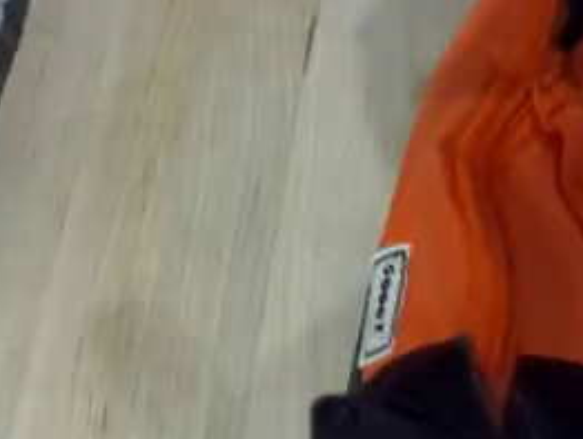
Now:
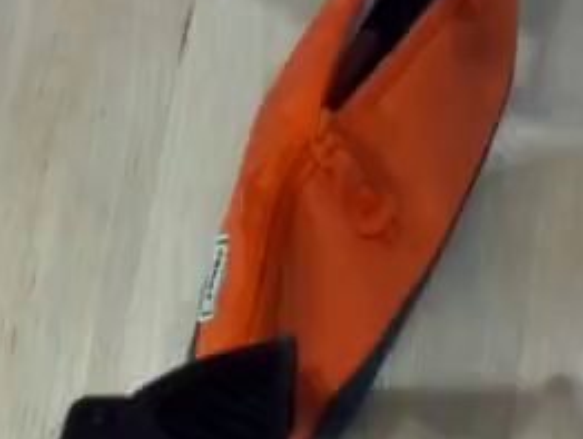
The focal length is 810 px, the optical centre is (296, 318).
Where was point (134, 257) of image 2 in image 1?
[257, 308]
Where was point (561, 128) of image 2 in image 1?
out of view
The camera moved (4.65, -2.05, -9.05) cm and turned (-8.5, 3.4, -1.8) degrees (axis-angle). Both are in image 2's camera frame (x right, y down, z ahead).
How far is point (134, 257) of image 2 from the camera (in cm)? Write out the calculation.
In image 1: (257, 308)
Lens distortion: small
Corrected for the turn = (257, 308) rotated by (8.5, -3.4, 1.8) degrees = (210, 184)
Shift in x = 210 − 134 = 76 px
Pixels from centre = 210 − 296 = -86 px
Depth = (focal length × move right − pixels from centre × move ahead) ÷ shift = (810 × 4.65 − (-86) × (-9.05)) ÷ 76 = (3766.5 − 778.3) ÷ 76 = 2988.2 ÷ 76 = 39.3 cm
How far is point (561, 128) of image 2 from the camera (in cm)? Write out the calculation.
In image 1: out of view, so can't triangulate
Depth ≈ 37.9 cm
